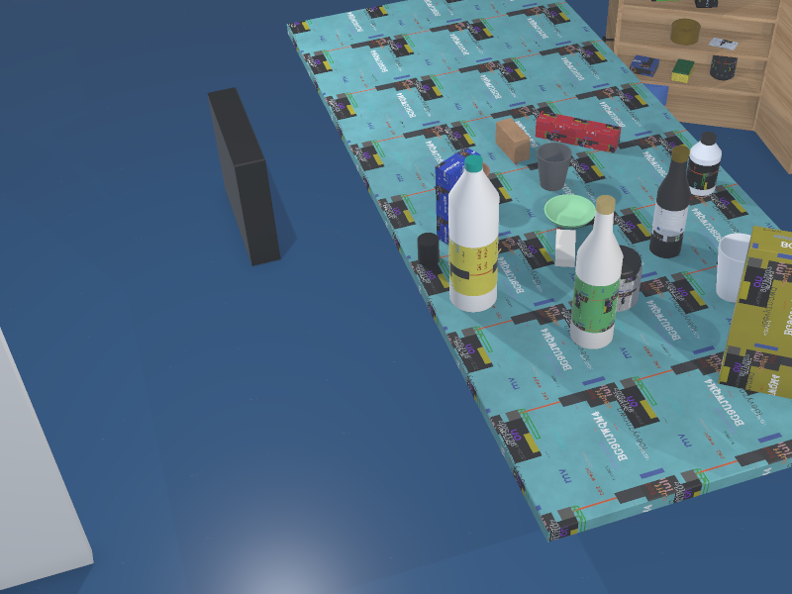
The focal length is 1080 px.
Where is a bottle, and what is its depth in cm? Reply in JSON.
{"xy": [473, 239], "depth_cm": 187.6}
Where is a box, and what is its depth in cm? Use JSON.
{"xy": [513, 141], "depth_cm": 229.3}
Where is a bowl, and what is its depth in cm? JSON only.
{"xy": [569, 211], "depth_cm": 219.2}
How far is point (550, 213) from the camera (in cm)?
218.1
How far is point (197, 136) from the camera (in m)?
3.879
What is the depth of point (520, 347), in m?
1.923
